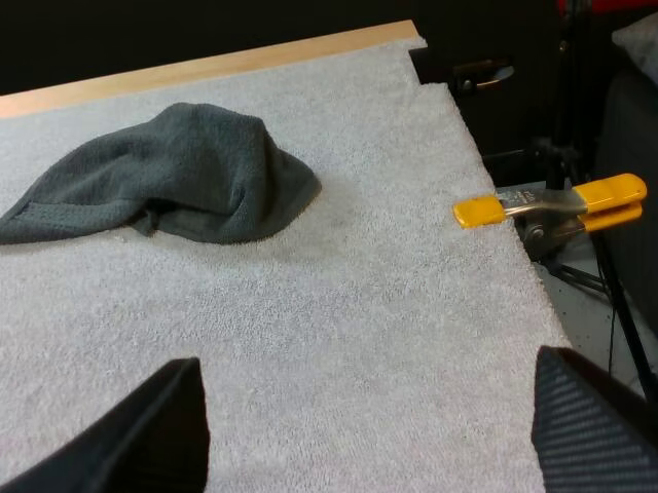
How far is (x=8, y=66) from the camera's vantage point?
861mm

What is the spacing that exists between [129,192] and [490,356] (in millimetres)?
287

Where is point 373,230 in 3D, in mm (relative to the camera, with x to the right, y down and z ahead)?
(27, -18, 455)

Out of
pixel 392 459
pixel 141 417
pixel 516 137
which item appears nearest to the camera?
pixel 141 417

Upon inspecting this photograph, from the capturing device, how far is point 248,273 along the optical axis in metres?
0.440

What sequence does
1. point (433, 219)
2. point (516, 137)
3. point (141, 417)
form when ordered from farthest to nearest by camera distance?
point (516, 137) → point (433, 219) → point (141, 417)

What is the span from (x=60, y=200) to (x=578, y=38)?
65.9 cm

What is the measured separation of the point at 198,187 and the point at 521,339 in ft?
0.816

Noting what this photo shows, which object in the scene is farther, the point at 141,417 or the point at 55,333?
the point at 55,333

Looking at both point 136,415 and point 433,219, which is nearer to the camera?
point 136,415

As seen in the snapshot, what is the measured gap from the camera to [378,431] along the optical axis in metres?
0.344

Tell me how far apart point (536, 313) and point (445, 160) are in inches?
6.21

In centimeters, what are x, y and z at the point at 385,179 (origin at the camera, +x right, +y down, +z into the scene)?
(3.8, -6.0, 49.1)

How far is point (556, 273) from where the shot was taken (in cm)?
112.6

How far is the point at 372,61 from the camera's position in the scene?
58.9cm

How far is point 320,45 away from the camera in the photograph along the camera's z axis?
2.031 feet

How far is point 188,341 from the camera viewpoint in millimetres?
401

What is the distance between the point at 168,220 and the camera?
47.4cm

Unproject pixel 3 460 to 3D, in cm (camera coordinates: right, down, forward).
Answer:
(-18.5, 11.4, 35.0)

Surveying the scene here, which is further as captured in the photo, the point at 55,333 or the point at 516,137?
the point at 516,137

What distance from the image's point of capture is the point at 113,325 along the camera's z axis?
1.367 ft

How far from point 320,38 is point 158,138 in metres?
0.228

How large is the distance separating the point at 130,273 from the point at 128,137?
11.8 cm
